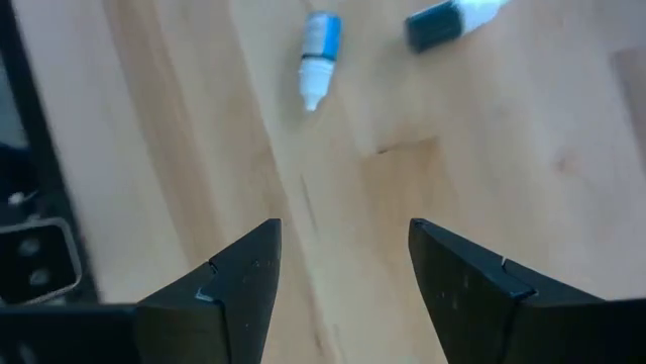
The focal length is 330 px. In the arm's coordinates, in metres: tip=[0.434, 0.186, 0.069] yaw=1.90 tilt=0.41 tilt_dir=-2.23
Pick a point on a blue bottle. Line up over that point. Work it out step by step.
Blue bottle: at (320, 41)
Going straight down, the gripper lands at: (372, 212)
Offset right in the image ≈ -0.024 m
Offset up in the image ≈ 0.087 m
Image right, in the arm's axes = (cos(yaw), sin(yaw)) = (cos(1.90), sin(1.90)) = (-0.323, 0.946)
Image up, in the arm's axes = (-sin(yaw), cos(yaw)) = (-0.946, -0.323)
Move = offset right × image right + offset up × image up = -0.024 × (-0.323, 0.946) + 0.087 × (-0.946, -0.323) = (-0.075, -0.051) m
Target = tip + move = (0.434, 0.186) + (-0.075, -0.051) = (0.359, 0.135) m
Length of the move = √((-0.075)² + (-0.051)²) = 0.091 m
Lined up already (within 0.02 m)? 0.091 ≥ 0.02, so no
